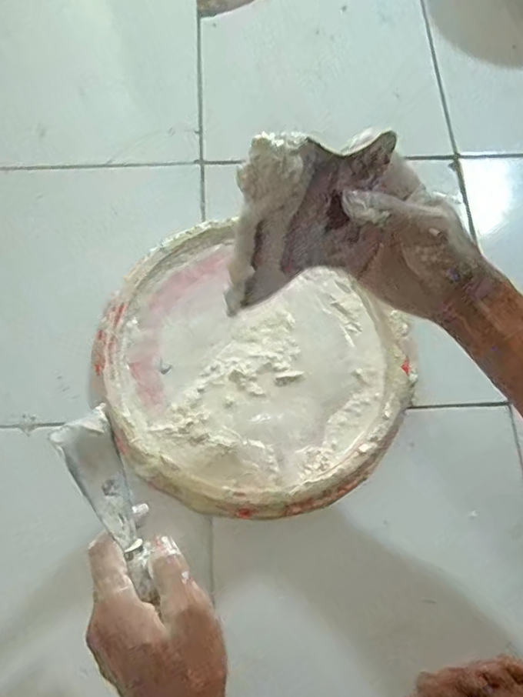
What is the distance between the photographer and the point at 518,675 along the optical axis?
441mm

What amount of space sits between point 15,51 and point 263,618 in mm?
712

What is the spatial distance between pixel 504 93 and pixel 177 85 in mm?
420

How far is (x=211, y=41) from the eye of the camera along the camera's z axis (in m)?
0.685

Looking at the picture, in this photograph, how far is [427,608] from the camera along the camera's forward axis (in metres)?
0.472

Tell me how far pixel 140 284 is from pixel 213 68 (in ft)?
1.055

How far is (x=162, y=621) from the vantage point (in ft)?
1.027

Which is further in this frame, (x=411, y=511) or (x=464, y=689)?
(x=411, y=511)

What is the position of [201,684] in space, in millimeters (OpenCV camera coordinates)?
(-34, 189, 299)

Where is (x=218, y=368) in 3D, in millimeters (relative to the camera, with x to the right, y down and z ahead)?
(-44, 20, 534)

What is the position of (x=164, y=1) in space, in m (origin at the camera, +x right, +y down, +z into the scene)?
(-0.127, -0.458, 0.701)

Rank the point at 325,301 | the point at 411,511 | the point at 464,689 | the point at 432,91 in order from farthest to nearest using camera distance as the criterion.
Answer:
the point at 432,91 → the point at 325,301 → the point at 411,511 → the point at 464,689

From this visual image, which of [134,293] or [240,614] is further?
[134,293]

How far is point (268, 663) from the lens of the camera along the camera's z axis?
18.18 inches

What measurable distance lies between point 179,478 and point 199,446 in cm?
3.7

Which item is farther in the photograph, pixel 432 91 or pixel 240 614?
pixel 432 91

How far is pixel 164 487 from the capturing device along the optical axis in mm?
490

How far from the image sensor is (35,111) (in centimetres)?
63.1

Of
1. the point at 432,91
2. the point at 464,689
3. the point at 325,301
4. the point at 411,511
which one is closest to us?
the point at 464,689

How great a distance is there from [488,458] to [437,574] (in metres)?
0.119

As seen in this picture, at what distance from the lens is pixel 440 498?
50.9 centimetres

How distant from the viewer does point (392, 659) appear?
456mm
